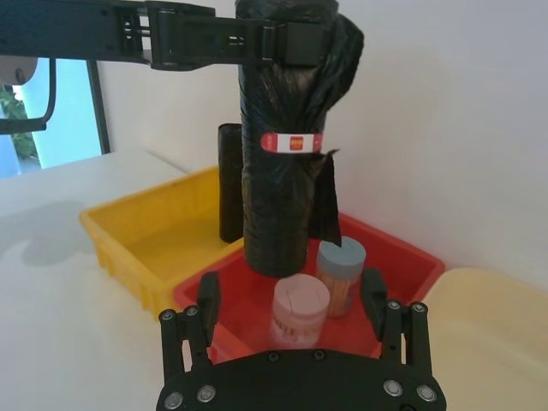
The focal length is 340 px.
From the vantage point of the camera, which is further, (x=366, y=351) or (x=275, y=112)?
(x=366, y=351)

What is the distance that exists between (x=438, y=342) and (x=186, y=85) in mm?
543

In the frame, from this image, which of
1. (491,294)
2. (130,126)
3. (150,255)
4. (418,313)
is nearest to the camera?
(418,313)

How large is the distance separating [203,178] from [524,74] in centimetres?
40.8

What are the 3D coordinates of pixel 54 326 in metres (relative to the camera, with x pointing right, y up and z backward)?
(-0.236, -0.129, -0.355)

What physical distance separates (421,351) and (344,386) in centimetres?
4.1

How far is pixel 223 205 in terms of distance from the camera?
1.474 ft

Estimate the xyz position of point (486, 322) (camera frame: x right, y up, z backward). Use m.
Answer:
(0.234, -0.130, -0.369)

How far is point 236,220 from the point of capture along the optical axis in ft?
1.501

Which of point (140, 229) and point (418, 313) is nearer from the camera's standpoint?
point (418, 313)

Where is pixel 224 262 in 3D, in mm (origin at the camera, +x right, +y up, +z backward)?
(-55, -61, -363)

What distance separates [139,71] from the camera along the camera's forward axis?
65.5cm

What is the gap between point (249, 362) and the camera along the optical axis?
111 millimetres

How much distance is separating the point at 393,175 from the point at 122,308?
0.363 m

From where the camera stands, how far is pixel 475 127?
34.8cm

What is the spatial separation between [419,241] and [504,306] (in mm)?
116

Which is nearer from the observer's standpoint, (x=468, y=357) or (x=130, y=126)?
(x=468, y=357)

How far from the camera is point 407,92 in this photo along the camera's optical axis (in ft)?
1.253

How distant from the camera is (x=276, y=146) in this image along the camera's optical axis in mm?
198

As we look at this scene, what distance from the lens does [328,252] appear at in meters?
0.352

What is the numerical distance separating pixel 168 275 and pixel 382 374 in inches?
14.39

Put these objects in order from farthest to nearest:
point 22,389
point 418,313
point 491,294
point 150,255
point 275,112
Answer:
1. point 150,255
2. point 491,294
3. point 22,389
4. point 275,112
5. point 418,313

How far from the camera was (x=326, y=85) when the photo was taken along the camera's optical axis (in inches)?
7.21
